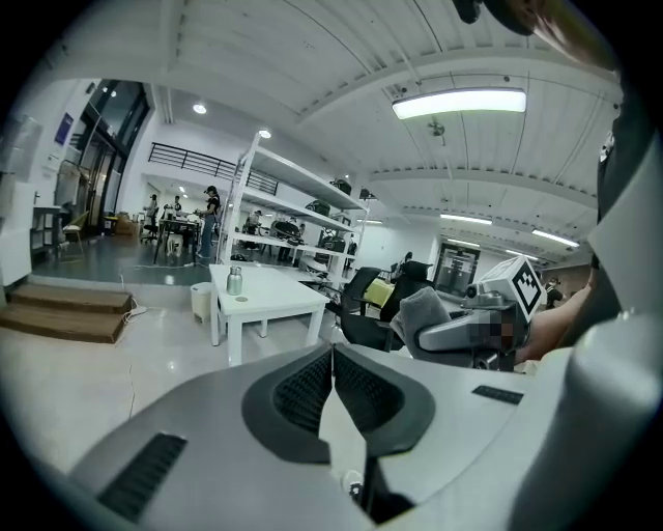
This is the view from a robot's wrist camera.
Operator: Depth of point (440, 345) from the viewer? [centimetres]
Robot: 13.7 centimetres, roughly.
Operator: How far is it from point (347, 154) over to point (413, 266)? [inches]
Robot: Somewhere around 96.4 inches.
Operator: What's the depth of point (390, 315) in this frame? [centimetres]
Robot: It's roughly 140.7 centimetres from the lens.
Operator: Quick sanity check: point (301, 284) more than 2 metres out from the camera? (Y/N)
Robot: N.
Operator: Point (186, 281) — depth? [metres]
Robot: 1.691 metres.
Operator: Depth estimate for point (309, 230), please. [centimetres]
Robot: It's roughly 566.4 centimetres from the lens.
